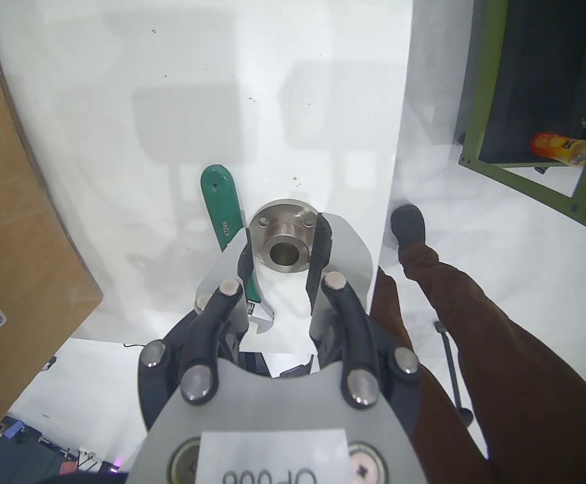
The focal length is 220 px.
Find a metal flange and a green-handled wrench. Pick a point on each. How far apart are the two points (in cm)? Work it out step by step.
Metal flange: pixel (284, 243), depth ≈ 13.7 cm
Green-handled wrench: pixel (224, 215), depth ≈ 14.7 cm
Gap in the image plane ≈ 4.4 cm
Depth gap = 14.7 - 13.7 = 1.0 cm
Total distance = √(gap in the image plane² + depth gap²) = √(4.4² + 1.0²) = 4.5 cm
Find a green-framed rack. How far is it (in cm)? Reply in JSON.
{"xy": [485, 114], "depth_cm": 48.9}
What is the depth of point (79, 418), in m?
2.214
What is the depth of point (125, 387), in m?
1.723
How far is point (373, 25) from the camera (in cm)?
9.2
